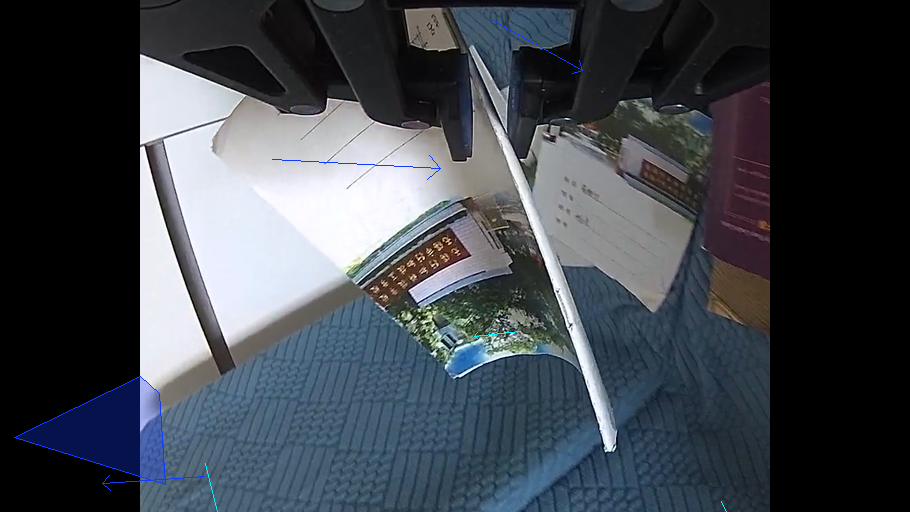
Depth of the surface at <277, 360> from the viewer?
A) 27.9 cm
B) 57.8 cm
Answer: B)
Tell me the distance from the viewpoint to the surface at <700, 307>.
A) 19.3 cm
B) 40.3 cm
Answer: B)
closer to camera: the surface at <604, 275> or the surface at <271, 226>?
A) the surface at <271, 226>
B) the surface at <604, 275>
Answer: B)
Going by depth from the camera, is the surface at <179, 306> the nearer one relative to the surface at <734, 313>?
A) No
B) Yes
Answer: A)
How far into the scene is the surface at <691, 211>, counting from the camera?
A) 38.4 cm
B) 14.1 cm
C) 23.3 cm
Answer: A)
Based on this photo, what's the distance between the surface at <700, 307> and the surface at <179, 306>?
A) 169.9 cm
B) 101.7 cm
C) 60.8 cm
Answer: C)
